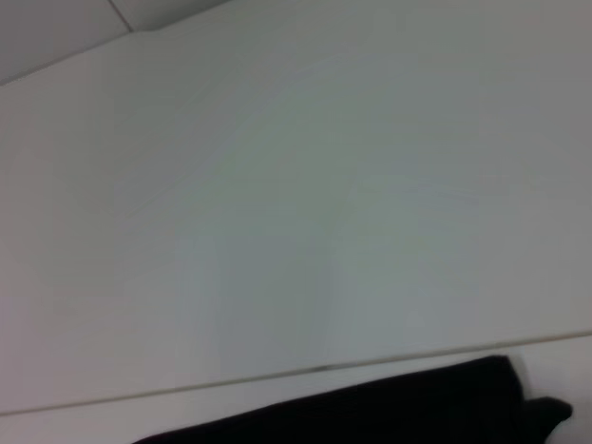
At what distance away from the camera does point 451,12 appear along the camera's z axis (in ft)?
1.863

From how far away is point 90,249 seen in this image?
578 millimetres

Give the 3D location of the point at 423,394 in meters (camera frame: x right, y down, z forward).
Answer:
(0.074, 0.100, 0.336)

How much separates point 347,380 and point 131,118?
478mm

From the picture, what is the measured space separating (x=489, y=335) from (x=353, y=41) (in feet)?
1.229

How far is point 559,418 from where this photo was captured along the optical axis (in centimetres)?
29.9

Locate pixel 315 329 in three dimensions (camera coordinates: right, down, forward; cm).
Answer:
(1.4, 7.5, 40.1)

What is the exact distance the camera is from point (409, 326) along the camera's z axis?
14.62 inches

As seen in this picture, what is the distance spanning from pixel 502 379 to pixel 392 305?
0.287 feet

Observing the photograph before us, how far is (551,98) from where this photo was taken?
1.449 feet

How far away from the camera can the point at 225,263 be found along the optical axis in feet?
1.579

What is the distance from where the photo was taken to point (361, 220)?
446 millimetres

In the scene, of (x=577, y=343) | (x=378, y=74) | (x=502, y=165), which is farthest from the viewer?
(x=378, y=74)

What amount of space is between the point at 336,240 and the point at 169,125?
30.9 cm

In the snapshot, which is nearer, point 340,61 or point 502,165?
point 502,165

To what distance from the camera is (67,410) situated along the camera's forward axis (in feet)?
1.501

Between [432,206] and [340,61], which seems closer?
[432,206]

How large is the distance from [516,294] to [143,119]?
19.66 inches

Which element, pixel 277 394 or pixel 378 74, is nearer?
pixel 277 394

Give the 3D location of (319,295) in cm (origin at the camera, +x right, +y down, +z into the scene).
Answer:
(1.7, 5.3, 41.8)

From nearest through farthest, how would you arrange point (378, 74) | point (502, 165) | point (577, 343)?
point (577, 343), point (502, 165), point (378, 74)

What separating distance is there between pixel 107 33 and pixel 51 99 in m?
0.131

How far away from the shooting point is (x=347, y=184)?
18.80 inches
